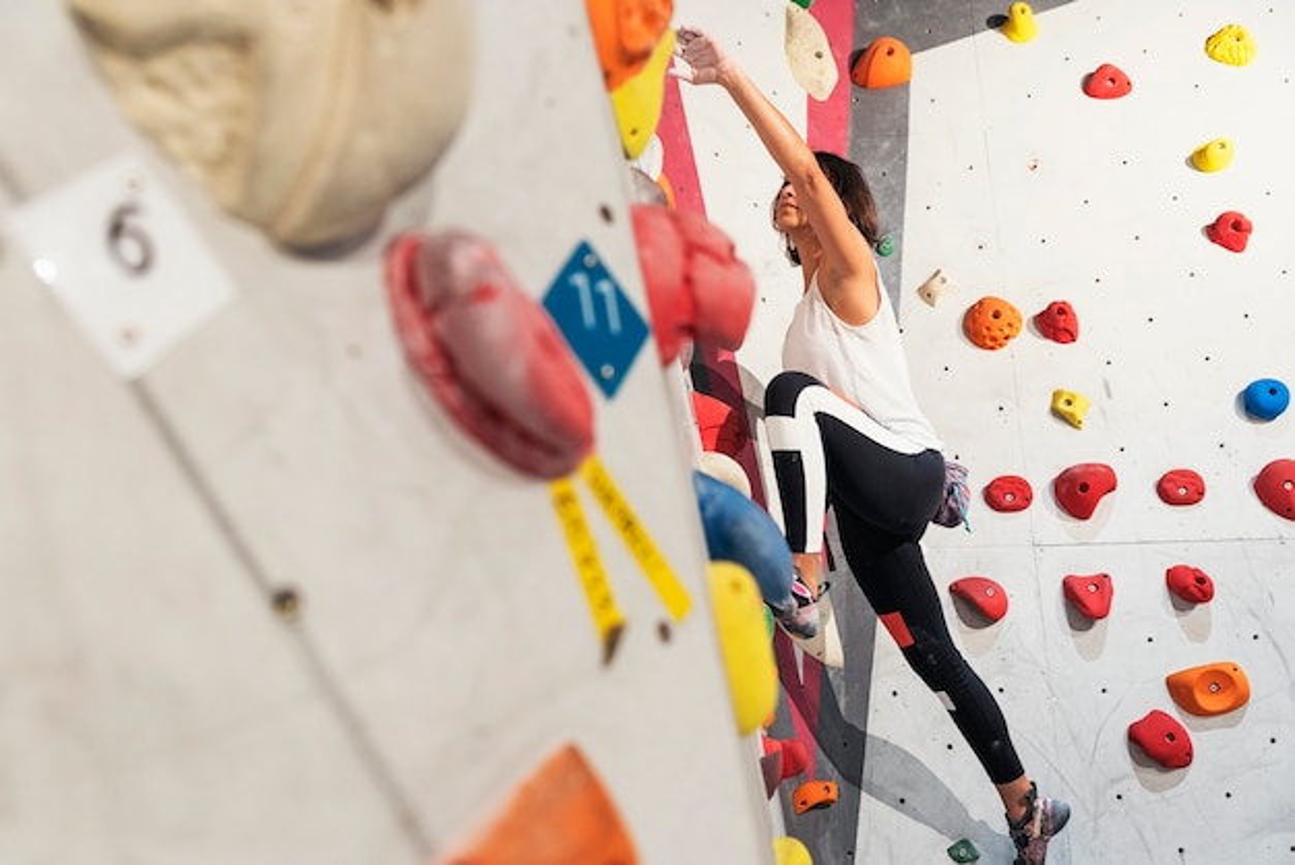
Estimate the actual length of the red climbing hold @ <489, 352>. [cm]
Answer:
Roughly 27cm
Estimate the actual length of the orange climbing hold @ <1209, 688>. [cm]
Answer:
Roughly 16cm
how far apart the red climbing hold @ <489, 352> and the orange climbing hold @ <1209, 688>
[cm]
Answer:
Roughly 245cm
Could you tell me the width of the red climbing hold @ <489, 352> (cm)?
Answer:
Roughly 13cm
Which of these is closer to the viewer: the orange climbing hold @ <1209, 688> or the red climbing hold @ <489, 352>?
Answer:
The red climbing hold
